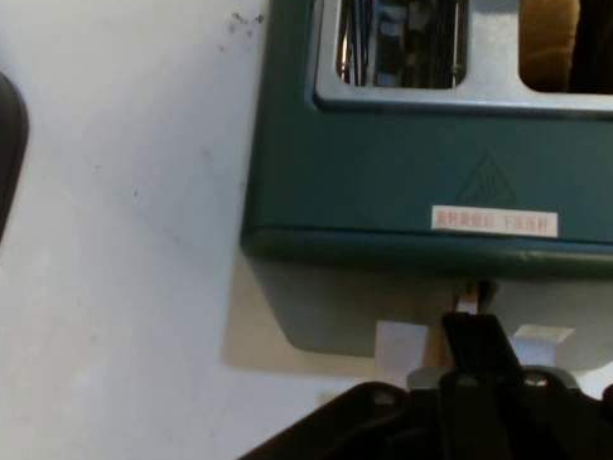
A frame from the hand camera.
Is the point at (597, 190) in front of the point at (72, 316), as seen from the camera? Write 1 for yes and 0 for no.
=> 1
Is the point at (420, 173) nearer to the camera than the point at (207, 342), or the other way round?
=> point at (420, 173)
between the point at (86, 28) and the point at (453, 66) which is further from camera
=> point at (86, 28)
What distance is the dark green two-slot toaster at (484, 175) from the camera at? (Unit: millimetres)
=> 189
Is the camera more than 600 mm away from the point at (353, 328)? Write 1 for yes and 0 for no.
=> 0
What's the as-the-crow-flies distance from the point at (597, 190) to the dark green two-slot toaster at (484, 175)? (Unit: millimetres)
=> 27
